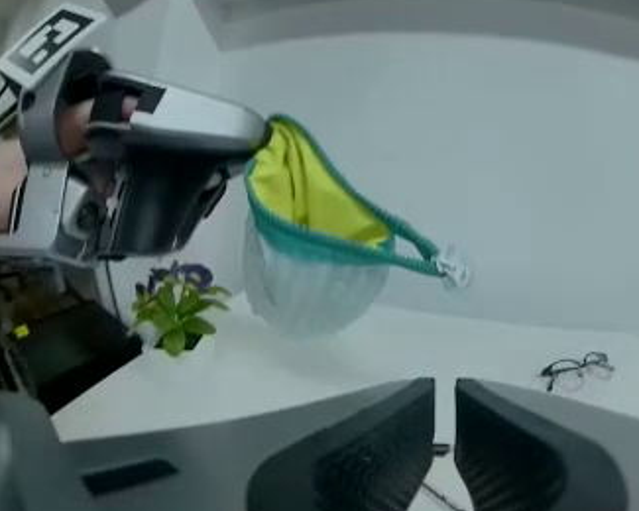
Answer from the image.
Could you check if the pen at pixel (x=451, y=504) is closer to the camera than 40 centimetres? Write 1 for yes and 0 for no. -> 1
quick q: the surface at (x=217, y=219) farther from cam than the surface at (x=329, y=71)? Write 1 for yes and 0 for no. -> 1
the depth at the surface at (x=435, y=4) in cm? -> 47.4 centimetres
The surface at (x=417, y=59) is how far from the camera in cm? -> 52.7 centimetres
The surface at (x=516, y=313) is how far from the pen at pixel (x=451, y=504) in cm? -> 47.0 centimetres
